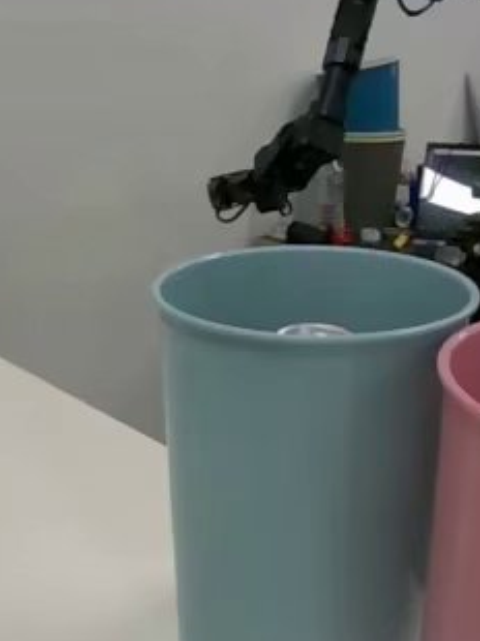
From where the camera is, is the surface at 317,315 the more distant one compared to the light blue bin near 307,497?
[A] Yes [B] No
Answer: [A] Yes
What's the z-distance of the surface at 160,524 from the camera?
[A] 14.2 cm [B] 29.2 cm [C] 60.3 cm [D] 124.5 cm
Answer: [C] 60.3 cm
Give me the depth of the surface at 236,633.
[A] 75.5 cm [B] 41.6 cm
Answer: [B] 41.6 cm
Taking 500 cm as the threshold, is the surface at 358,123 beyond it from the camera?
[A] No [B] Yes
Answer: [A] No
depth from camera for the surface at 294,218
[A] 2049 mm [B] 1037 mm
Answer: [A] 2049 mm
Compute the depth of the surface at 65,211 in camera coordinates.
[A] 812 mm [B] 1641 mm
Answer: [B] 1641 mm
